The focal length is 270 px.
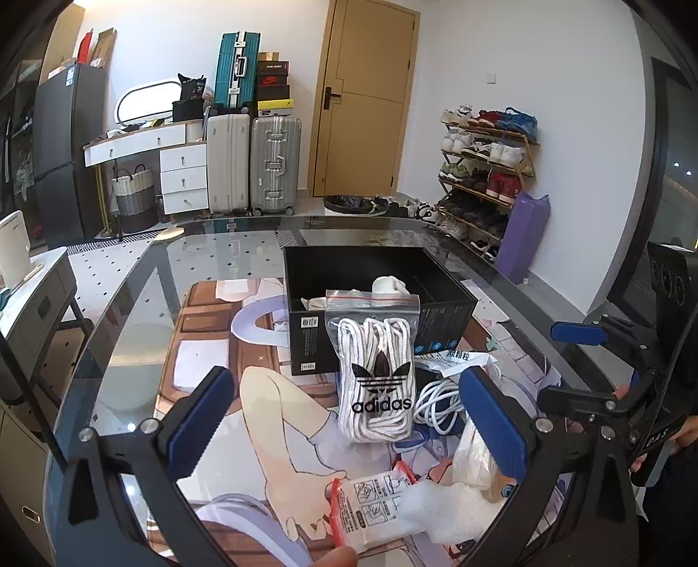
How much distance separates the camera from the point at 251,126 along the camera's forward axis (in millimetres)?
1476

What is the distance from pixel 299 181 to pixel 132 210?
146.6 centimetres

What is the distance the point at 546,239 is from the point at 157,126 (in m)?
2.561

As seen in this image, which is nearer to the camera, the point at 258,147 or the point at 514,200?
the point at 514,200

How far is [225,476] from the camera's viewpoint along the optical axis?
141 mm

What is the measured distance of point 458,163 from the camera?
5.716 feet

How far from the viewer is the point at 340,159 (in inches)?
89.93

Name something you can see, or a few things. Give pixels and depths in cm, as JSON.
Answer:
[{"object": "black box", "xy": [445, 320], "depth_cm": 24.0}]

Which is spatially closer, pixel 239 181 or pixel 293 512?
pixel 293 512

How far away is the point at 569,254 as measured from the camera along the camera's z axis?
1144 millimetres

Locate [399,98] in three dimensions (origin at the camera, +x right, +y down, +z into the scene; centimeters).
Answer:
(49.6, -185.0, 208.3)

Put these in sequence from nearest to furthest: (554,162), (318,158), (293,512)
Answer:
(293,512) < (554,162) < (318,158)

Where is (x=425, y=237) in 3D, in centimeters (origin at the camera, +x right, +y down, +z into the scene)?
(19.2, -13.1, 63.8)

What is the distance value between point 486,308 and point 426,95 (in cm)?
243.3

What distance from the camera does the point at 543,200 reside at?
1188 millimetres

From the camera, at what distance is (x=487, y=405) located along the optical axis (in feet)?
0.265

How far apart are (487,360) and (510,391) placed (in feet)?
0.245

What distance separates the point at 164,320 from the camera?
0.263 metres
